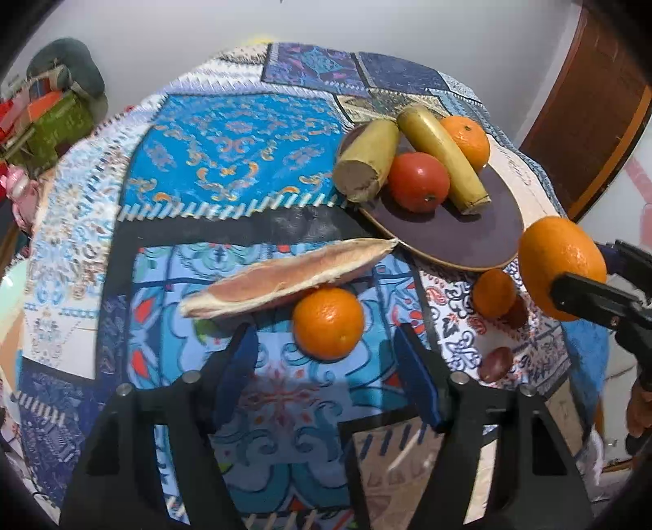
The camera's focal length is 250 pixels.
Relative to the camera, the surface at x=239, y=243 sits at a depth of 15.9 cm.
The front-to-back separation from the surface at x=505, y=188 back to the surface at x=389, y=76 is 20.9 cm.
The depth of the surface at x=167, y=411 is 5.4 cm.
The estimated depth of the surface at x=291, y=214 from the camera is 17.4 cm.
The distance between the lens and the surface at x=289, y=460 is 9.4 cm.
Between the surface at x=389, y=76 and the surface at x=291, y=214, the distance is 48.8 cm.
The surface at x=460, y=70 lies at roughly 105.3 cm from the camera.
